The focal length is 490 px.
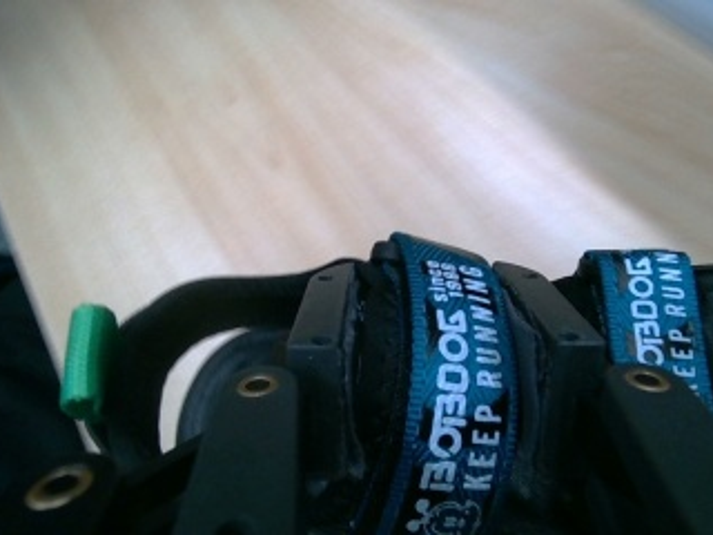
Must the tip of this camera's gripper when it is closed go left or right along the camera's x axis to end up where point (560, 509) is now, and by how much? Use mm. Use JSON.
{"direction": "right", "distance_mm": 17}

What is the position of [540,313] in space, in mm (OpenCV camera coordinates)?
(31, 8, 81)

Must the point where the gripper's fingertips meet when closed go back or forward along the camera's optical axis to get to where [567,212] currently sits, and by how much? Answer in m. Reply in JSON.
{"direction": "forward", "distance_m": 0.077}

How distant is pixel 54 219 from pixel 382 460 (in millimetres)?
228

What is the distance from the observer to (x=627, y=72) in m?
0.206

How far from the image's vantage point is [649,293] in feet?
0.316

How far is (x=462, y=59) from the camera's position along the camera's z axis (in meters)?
0.227

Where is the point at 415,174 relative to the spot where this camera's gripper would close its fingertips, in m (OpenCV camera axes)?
(0.010, -0.047, 0.097)

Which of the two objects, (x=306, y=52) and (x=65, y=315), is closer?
(x=65, y=315)

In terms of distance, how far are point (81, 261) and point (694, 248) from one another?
0.258m

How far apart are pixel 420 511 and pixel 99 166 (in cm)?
23.7

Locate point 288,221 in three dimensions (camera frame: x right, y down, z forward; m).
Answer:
(-0.029, -0.020, 0.213)

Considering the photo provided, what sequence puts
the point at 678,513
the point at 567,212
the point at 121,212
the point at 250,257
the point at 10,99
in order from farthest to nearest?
the point at 10,99
the point at 121,212
the point at 250,257
the point at 567,212
the point at 678,513

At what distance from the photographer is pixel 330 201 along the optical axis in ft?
0.698

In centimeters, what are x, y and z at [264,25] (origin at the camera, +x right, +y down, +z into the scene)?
(-4.9, -12.9, 26.1)

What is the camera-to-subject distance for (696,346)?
9.0 centimetres

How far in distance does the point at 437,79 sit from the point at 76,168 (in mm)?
184

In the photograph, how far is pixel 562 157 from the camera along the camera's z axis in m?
0.198

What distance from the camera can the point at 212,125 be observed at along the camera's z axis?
0.242 metres

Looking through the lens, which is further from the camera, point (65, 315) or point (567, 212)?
point (65, 315)

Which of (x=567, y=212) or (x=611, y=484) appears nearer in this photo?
(x=611, y=484)

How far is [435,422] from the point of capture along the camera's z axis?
7.7 centimetres

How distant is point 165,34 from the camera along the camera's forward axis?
0.896 ft

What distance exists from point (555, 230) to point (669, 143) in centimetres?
6.1

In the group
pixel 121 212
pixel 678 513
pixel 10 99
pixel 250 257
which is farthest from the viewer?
pixel 10 99

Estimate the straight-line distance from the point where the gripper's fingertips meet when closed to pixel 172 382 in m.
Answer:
0.117
